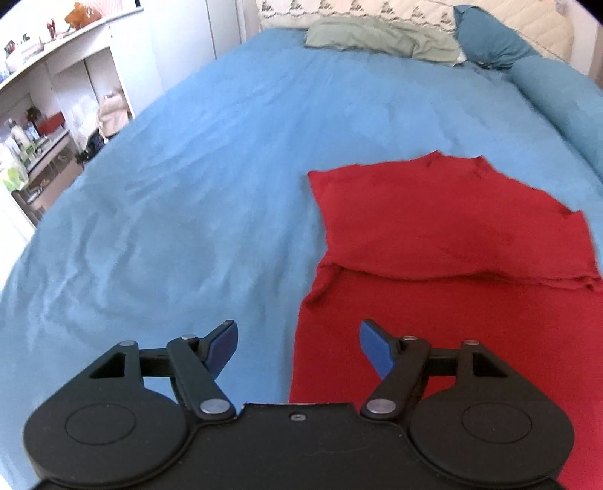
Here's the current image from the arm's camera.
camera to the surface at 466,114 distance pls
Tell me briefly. 19.4 inches.
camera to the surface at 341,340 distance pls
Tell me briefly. 9.1 inches.
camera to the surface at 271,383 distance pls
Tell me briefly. 8.4 inches.
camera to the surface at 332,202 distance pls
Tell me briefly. 12.8 inches.
